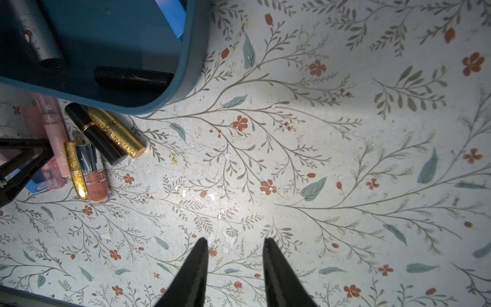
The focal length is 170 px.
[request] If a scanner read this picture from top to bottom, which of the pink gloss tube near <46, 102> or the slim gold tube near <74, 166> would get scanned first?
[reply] the pink gloss tube
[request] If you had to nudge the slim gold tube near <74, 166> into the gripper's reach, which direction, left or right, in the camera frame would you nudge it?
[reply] right
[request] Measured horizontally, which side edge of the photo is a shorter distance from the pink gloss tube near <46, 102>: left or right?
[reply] left
